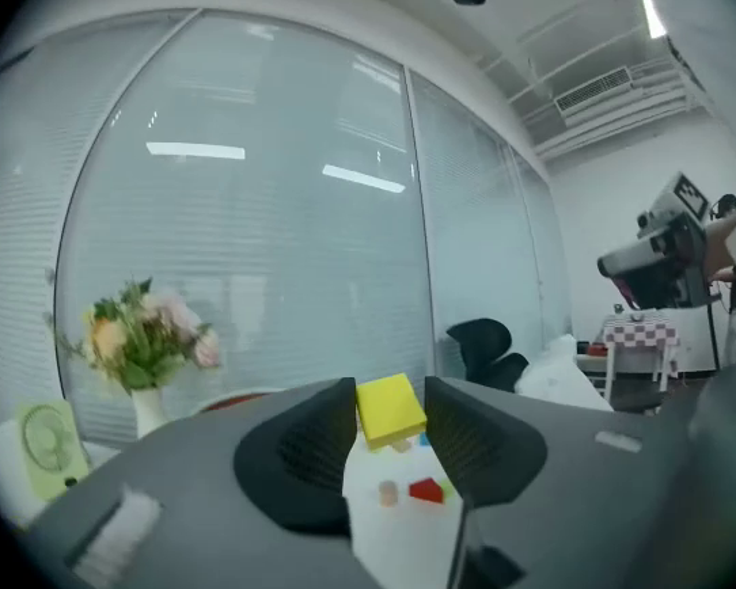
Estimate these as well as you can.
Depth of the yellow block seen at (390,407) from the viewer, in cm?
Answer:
11.0 centimetres
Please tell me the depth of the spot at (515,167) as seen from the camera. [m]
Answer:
1.191 metres
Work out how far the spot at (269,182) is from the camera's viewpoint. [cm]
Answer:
47.3 centimetres
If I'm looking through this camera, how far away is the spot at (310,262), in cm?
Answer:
51.5 centimetres
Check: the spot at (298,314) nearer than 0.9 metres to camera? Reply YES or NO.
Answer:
YES
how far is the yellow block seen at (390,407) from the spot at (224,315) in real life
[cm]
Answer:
46.0 centimetres
